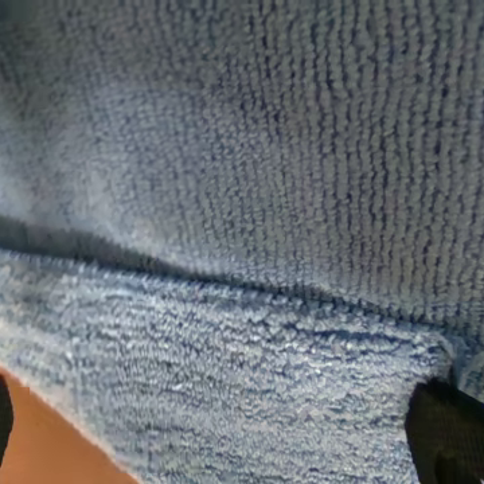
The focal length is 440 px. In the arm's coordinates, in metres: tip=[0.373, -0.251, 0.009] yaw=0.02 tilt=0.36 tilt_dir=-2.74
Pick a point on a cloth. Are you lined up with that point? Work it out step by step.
Cloth: at (253, 210)
Going straight down, the gripper lands at: (213, 364)
Offset right in the image ≈ 0.006 m
Offset up in the image ≈ 0.042 m
Image right, in the arm's axes = (cos(yaw), sin(yaw)) = (cos(0.02), sin(0.02)) = (1.000, 0.020)
Image up, in the arm's axes = (-sin(yaw), cos(yaw)) = (-0.020, 1.000)
Move = offset right × image right + offset up × image up = 0.006 × (1.000, 0.020) + 0.042 × (-0.020, 1.000) = (0.005, 0.042) m
New position = tip + move = (0.373, -0.251) + (0.005, 0.042) = (0.378, -0.209) m
Length of the move = √(0.005² + 0.042²) = 0.042 m
Lined up (within 0.02 m)? 0.042 ≥ 0.02, so no
